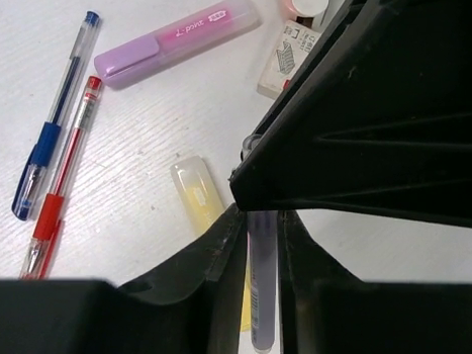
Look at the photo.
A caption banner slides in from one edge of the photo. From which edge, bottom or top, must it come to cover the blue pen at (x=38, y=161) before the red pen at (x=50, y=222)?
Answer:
top
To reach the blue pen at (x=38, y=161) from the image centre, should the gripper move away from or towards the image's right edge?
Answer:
away from
